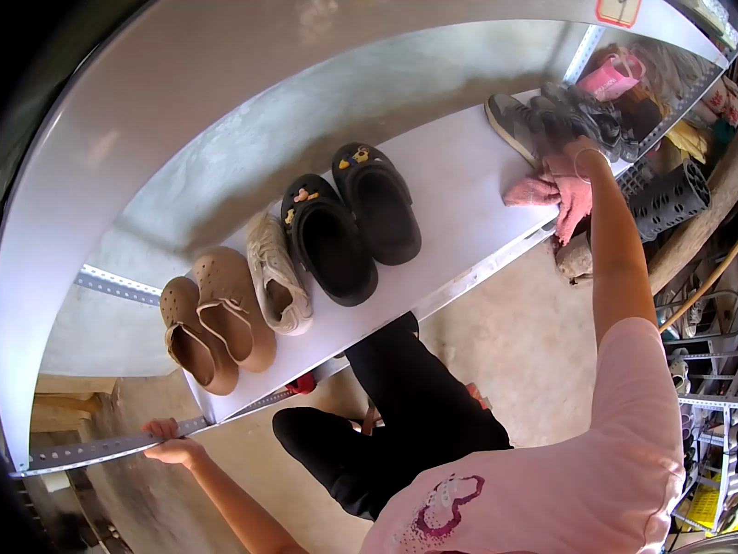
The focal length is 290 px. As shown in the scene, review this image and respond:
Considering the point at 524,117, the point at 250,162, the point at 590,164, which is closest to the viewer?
the point at 590,164

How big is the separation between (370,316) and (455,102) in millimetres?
593

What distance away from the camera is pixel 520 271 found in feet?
3.687

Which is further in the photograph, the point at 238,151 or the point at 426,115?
the point at 426,115

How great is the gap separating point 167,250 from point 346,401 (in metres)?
0.922

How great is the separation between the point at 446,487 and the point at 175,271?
0.791m

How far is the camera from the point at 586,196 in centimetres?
37.9

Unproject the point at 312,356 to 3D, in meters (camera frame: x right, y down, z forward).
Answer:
(-0.095, 0.128, 0.451)

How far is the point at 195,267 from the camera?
1.437ft

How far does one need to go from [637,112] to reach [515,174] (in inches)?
33.20

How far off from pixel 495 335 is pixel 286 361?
0.903m

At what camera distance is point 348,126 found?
1.889 feet

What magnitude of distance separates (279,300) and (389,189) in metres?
0.250

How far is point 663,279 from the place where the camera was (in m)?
0.604

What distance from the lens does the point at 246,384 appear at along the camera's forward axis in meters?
0.448

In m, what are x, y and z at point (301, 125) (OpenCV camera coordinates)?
(-0.145, -0.309, 0.514)

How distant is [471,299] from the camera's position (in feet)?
3.712

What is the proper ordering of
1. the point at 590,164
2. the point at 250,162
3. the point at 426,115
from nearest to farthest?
the point at 590,164 → the point at 250,162 → the point at 426,115

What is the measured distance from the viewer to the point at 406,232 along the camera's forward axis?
42.4cm

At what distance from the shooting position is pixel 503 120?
0.462 meters

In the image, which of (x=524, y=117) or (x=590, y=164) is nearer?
(x=590, y=164)

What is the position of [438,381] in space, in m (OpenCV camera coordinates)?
(0.129, 0.198, 0.507)
